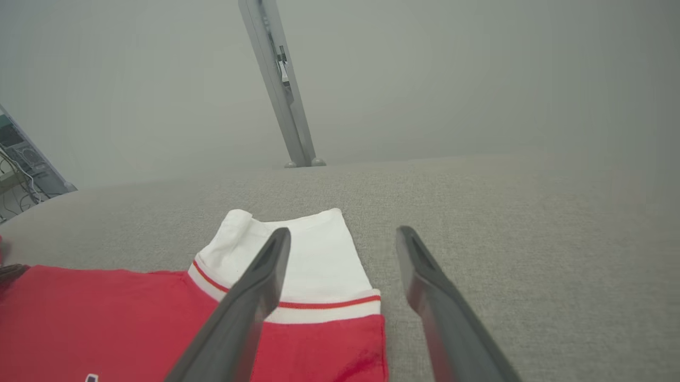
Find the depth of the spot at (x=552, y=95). 46.5 cm.
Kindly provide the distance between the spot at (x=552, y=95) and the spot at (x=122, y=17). 88.2 cm.
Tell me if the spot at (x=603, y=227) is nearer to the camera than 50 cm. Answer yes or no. Yes.
